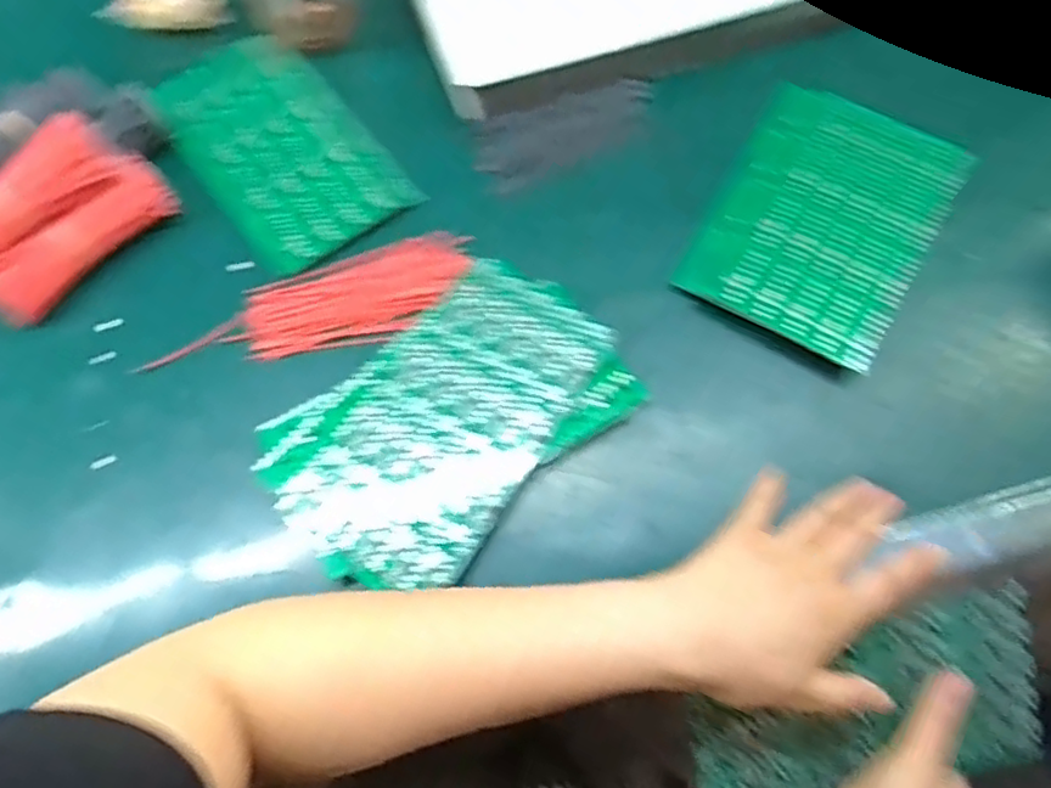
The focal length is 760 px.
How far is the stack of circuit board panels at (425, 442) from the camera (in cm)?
44.2
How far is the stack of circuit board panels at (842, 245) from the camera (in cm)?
49.5
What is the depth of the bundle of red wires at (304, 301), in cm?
47.4
